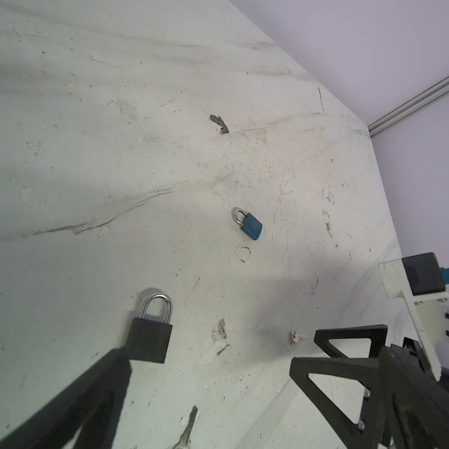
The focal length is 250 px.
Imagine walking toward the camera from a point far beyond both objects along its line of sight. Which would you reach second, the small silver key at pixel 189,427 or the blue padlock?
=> the small silver key
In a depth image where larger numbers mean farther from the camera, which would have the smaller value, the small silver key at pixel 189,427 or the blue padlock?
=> the small silver key
